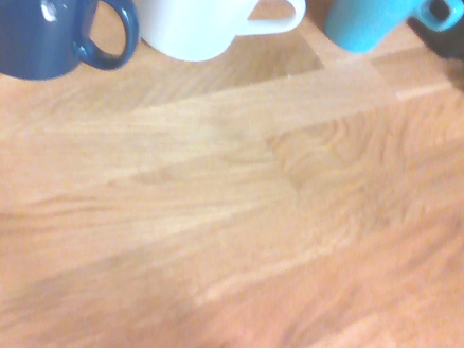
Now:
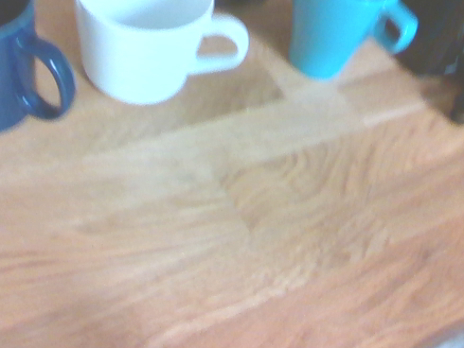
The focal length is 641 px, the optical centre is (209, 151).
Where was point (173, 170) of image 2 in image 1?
[221, 128]
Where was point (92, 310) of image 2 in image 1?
[152, 257]
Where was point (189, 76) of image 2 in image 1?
[236, 39]
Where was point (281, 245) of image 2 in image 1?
[326, 207]
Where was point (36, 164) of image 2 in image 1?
[89, 112]
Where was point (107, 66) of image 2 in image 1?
[162, 19]
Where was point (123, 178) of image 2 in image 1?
[174, 132]
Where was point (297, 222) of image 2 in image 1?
[340, 186]
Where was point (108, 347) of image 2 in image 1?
[170, 293]
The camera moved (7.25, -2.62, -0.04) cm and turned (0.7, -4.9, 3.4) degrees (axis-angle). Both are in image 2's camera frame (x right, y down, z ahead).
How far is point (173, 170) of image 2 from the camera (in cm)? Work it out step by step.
Match in image 1: (221, 128)
Lens distortion: small
Corrected for the turn = (221, 128) rotated by (-0.7, 4.9, -3.4) degrees = (275, 133)
Parallax in x = 275 - 173 = 102 px
Pixels from centre = 275 - 209 = 66 px
Depth = (focal length * move right - pixels from centre * move ahead) / parallax = (641 * 7.25 - 66 * (-0.04)) / 102 = (4647.25 - (-2.64)) / 102 = 4649.89 / 102 = 45.6 cm
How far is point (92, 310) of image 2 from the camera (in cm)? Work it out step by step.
Match in image 1: (152, 257)
Lens distortion: small
Corrected for the turn = (152, 257) rotated by (-0.7, 4.9, -3.4) degrees = (213, 266)
Parallax in x = 213 - 92 = 121 px
Pixels from centre = 213 - 209 = 4 px
Depth = (focal length * move right - pixels from centre * move ahead) / parallax = (641 * 7.25 - 4 * (-0.04)) / 121 = (4647.25 - (-0.16)) / 121 = 4647.41 / 121 = 38.4 cm
